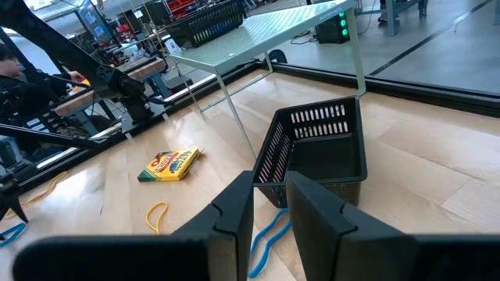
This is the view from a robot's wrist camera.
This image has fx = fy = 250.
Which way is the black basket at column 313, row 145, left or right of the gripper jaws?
Right, that's it.
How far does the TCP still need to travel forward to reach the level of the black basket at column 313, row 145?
23.7cm from the fingertips.
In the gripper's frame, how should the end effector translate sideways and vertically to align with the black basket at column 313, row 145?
Go 8.0cm right and 7.8cm down.
